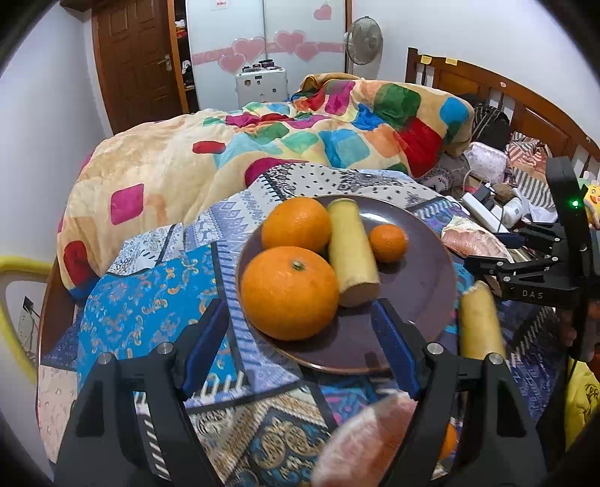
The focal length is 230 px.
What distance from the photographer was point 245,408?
0.128 meters

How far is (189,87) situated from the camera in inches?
55.51

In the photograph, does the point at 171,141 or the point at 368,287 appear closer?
the point at 368,287

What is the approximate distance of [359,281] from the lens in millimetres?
157

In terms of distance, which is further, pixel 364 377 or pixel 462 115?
pixel 462 115

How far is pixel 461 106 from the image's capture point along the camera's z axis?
43.4 centimetres

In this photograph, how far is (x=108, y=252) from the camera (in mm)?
363

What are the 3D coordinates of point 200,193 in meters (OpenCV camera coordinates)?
(-0.190, -0.091, 0.402)

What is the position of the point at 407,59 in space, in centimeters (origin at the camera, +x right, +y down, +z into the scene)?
(74.6, -128.3, 110.1)

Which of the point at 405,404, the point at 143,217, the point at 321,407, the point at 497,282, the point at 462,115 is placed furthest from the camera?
the point at 462,115

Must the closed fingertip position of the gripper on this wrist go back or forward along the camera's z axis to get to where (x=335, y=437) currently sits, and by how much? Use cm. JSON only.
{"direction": "back", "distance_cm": 3.0}

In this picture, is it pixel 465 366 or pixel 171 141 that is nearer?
pixel 465 366

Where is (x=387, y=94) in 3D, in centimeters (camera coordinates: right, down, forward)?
(26.5, -45.1, 56.4)

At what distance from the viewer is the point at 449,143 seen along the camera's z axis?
0.504m

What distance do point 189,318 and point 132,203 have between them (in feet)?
1.114

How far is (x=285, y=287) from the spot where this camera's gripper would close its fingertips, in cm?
1.2

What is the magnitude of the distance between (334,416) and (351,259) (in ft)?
0.383

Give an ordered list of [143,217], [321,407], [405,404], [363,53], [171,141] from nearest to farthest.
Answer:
[405,404] → [321,407] → [143,217] → [171,141] → [363,53]

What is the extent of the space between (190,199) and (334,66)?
204.3 cm

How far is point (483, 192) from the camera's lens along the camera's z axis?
1.742 feet

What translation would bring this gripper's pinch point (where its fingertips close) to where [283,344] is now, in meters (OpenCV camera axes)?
(-0.011, 0.035, 0.015)

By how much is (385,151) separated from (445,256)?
1.293ft

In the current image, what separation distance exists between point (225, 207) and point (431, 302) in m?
0.327

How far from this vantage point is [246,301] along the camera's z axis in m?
0.138

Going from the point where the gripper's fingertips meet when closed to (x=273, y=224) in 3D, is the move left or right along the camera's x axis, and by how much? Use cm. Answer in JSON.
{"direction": "left", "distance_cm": 2.3}

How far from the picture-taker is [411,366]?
0.064m

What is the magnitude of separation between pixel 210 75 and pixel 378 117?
1.557m
